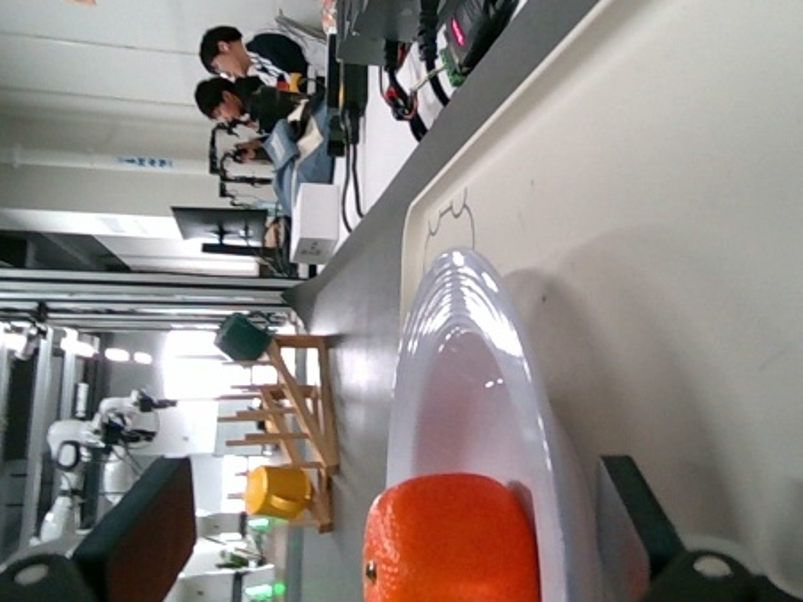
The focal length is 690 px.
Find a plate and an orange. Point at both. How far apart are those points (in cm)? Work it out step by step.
Plate: pixel (473, 412), depth: about 32.8 cm
Orange: pixel (450, 558), depth: about 23.1 cm
Gap across the image: about 2.8 cm
Depth gap = 32.8 - 23.1 = 9.7 cm
Straight-line distance = sqrt(gap across the image^2 + depth gap^2) = sqrt(2.8^2 + 9.7^2) = 10.1 cm
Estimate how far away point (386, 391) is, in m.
0.57
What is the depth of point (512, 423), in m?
0.28
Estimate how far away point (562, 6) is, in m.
0.27
